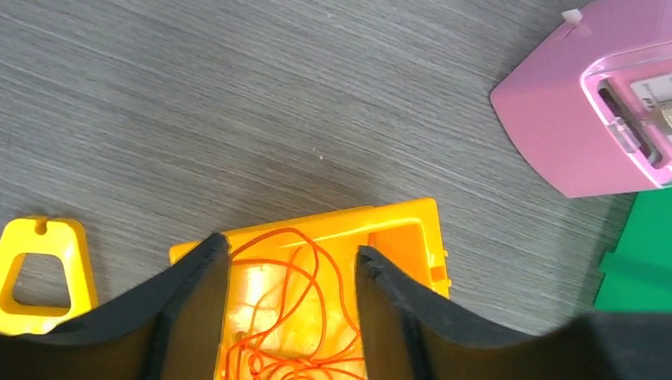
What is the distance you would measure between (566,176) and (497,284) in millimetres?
81

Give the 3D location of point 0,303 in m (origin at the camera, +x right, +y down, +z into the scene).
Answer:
(-0.179, 0.060, 0.218)

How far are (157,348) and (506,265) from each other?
0.889 feet

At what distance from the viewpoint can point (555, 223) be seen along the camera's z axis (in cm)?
30.7

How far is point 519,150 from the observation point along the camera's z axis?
29.5 centimetres

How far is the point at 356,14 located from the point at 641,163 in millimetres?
174

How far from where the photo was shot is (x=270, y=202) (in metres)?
0.262

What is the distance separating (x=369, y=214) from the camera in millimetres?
196

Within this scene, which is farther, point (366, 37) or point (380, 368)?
point (366, 37)

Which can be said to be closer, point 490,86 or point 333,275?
point 333,275

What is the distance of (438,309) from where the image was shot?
89 mm

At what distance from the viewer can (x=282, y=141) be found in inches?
10.29

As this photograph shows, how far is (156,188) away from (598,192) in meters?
0.266

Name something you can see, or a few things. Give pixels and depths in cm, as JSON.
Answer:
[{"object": "orange bin", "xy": [407, 227], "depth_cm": 20.5}]

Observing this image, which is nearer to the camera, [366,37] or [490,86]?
[366,37]

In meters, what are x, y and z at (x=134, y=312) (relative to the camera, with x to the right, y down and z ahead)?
(-0.038, 0.023, 0.080)

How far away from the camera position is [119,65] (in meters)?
0.238

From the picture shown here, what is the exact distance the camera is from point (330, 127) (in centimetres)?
26.8
